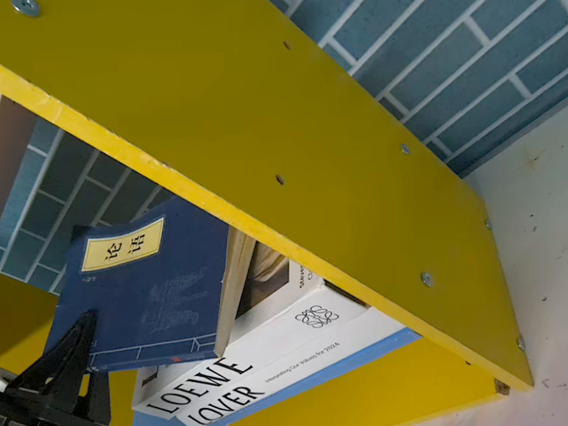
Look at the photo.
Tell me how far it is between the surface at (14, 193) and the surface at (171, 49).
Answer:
46.8 cm.
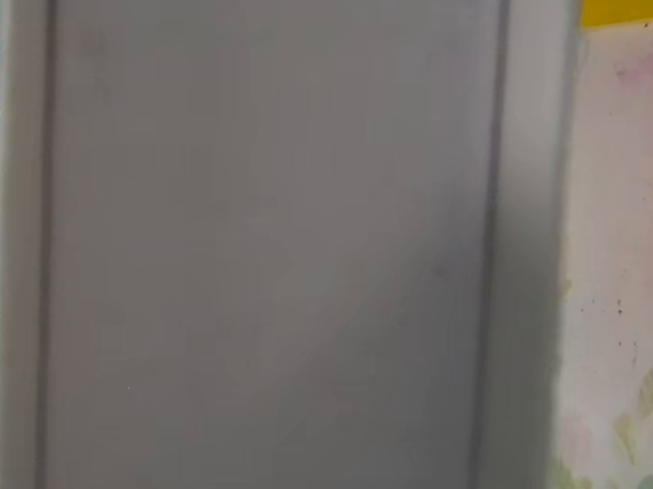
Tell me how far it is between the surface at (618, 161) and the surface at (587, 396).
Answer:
16.2 cm.
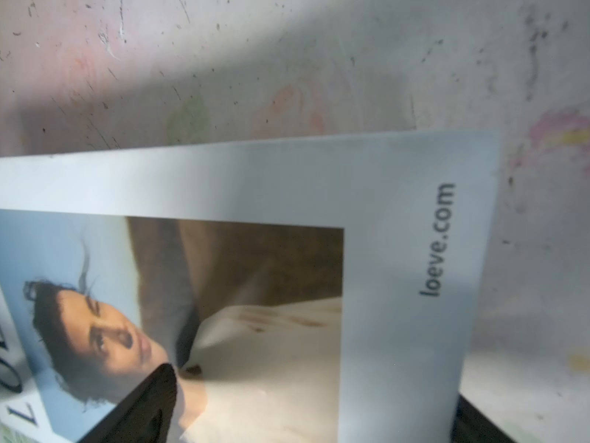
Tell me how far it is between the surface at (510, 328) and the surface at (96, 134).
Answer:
24.0 cm.
